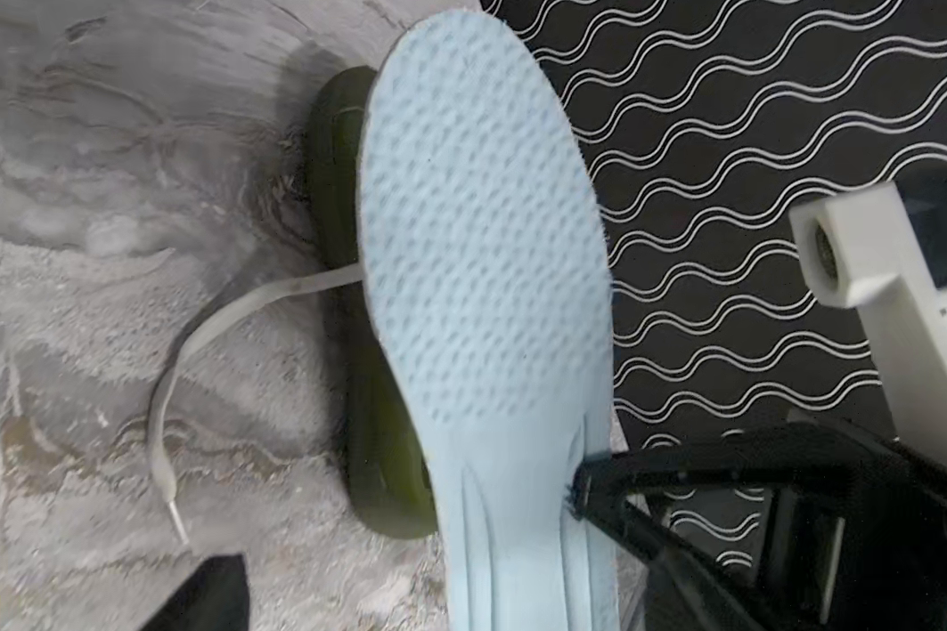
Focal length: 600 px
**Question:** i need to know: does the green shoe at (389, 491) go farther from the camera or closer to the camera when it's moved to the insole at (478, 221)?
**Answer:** Closer.

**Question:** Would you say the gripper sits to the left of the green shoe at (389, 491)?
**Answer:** No.

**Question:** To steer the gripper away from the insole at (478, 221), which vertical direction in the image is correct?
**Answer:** Down.

